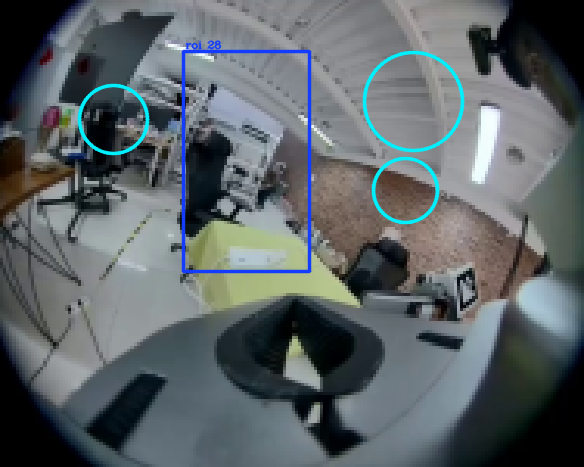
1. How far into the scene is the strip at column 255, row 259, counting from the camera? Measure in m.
0.47 m
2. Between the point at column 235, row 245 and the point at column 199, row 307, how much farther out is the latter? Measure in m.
0.30 m
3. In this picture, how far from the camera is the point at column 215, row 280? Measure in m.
0.40 m
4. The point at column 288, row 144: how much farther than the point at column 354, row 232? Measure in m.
3.62 m
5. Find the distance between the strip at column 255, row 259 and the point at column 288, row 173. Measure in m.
5.60 m
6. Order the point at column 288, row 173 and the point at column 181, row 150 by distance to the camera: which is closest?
the point at column 181, row 150
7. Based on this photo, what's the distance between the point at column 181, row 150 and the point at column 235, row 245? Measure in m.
3.45 m
